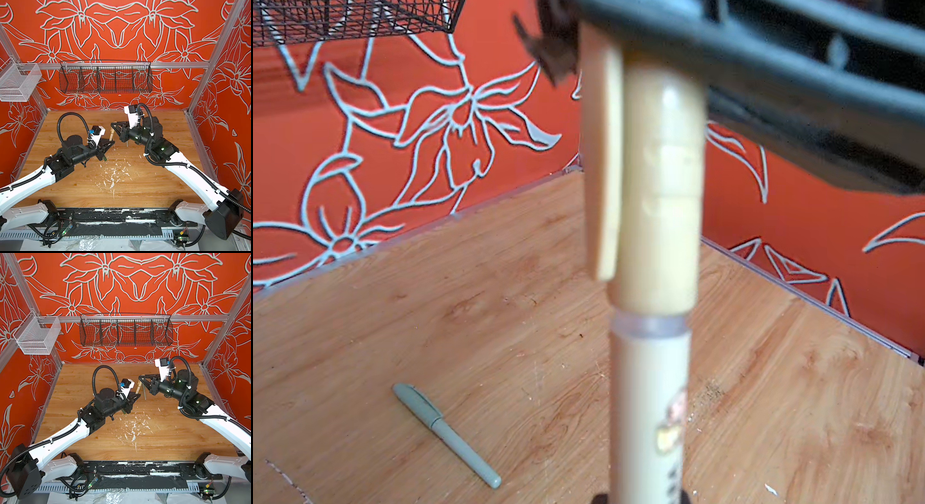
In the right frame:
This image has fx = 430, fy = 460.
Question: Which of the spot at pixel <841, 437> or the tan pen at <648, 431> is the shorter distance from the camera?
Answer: tan pen at <648, 431>

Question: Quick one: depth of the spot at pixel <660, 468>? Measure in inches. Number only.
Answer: 2.4

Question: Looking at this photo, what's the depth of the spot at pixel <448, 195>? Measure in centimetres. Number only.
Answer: 68.9

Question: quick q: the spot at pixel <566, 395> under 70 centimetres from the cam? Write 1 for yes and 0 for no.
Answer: 1

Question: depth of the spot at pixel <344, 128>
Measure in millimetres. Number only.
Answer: 538

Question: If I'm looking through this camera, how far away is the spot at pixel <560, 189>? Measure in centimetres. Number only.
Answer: 77.0

